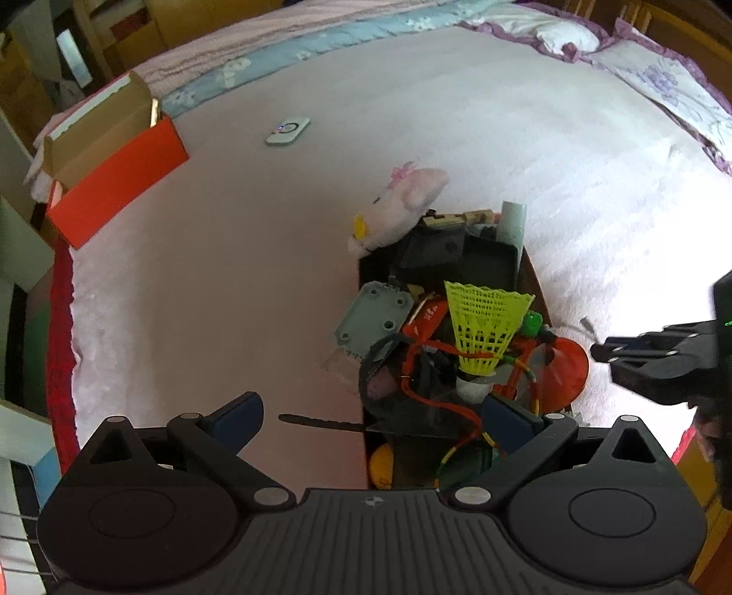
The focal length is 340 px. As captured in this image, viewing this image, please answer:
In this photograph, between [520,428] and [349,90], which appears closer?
[520,428]

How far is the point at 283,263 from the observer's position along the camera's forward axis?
0.45 m

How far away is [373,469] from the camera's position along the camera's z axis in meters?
0.23

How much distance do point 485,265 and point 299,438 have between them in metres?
0.25

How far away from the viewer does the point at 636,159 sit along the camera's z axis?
1.729 feet

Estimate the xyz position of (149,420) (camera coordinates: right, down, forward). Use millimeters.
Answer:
(-285, 136, 352)

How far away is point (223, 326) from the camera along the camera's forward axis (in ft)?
1.34

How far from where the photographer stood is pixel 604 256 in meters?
0.42

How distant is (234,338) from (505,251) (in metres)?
0.32

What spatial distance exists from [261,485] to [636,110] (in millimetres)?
1155

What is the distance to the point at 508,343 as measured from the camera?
223mm

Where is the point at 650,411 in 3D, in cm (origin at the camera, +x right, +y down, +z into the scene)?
(34.0, 12.1, 30.7)

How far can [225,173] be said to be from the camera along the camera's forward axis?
0.57 m

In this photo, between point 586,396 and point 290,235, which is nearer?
point 586,396

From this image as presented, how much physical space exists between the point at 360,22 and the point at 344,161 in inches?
34.29

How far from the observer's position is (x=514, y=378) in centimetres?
21.9

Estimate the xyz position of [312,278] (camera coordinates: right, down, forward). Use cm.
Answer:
(-7.9, -4.5, 43.1)

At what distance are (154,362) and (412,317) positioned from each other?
0.35m

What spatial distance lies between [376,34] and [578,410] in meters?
1.30

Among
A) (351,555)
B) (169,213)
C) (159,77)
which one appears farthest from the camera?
(159,77)

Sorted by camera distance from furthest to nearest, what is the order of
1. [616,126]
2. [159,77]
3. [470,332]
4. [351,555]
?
1. [159,77]
2. [616,126]
3. [470,332]
4. [351,555]

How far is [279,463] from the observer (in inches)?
12.78

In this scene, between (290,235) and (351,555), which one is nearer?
(351,555)
